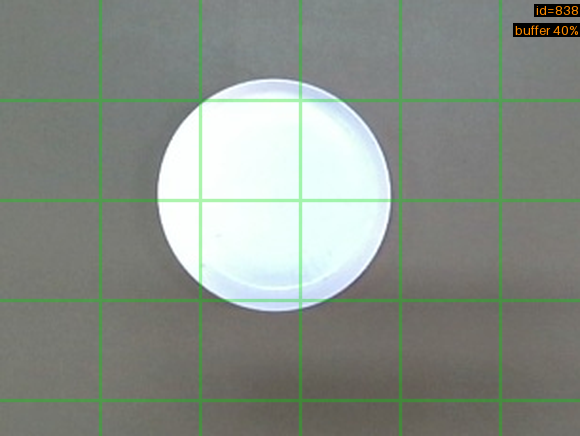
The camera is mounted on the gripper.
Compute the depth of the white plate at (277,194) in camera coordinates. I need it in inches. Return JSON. {"value_in": 23.5}
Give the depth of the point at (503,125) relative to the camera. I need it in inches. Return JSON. {"value_in": 22.9}
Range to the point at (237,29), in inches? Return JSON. {"value_in": 23.2}
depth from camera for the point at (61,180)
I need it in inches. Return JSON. {"value_in": 24.2}
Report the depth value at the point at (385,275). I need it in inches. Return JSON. {"value_in": 23.8}
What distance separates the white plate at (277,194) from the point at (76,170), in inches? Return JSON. {"value_in": 6.5}
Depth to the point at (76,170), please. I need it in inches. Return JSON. {"value_in": 24.1}
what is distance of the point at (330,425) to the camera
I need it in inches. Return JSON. {"value_in": 24.5}
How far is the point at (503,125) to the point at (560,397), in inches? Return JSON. {"value_in": 9.2}
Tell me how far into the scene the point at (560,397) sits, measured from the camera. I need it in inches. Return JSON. {"value_in": 23.8}
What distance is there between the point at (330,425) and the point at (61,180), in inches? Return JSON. {"value_in": 12.0}
